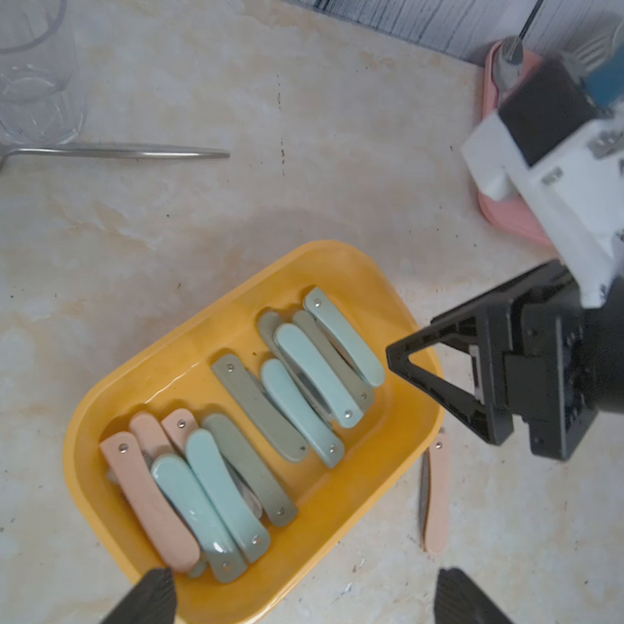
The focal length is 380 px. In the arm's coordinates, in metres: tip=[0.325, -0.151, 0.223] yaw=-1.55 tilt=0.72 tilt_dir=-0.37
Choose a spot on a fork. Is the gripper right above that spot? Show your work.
Fork: at (66, 151)
Where the gripper would land: (206, 484)
Error right in the image ≈ -0.111 m
Error up in the image ≈ 0.231 m
Image right, in the arm's axes = (cos(yaw), sin(yaw)) = (cos(-1.55), sin(-1.55)) = (0.021, -1.000)
Image up, in the arm's axes = (-sin(yaw), cos(yaw)) = (1.000, 0.021)
Move = error right * image right + error up * image up = -0.111 * (0.021, -1.000) + 0.231 * (1.000, 0.021) = (0.229, 0.116) m
New position = tip + move = (0.325, -0.151) + (0.229, 0.116) = (0.554, -0.035) m
Length of the move = sqrt(0.229^2 + 0.116^2) = 0.257 m
Lined up (within 0.02 m)? 0.257 >= 0.02, so no
